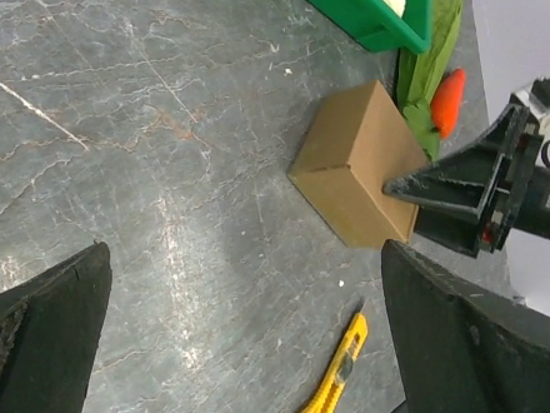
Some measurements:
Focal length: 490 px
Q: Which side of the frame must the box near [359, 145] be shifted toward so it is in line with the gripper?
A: left
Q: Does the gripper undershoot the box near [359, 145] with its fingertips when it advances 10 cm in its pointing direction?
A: yes
